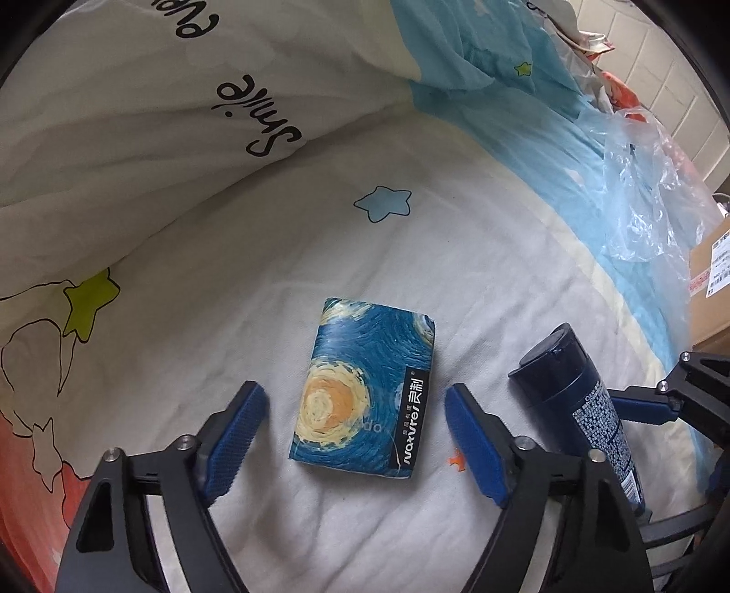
> Hey, which is nearer the camera, the spot at (316, 286) or the tissue pack at (365, 388)?
The tissue pack at (365, 388).
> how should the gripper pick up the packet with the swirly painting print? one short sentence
Close the fingers gently on its left and right sides so it doesn't get crushed.
> Tell me if the spot at (428, 99) is beyond 9 centimetres from the camera.
Yes.
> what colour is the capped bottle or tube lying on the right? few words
dark navy blue
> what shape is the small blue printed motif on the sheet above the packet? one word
Star
> Check whether the distance from the camera to the spot at (461, 337) is below 20 centimetres.
Yes.
> Checking: how far is the spot at (496, 118) from my camera right now? No need to be exact. Spell it out.
Twenty centimetres.
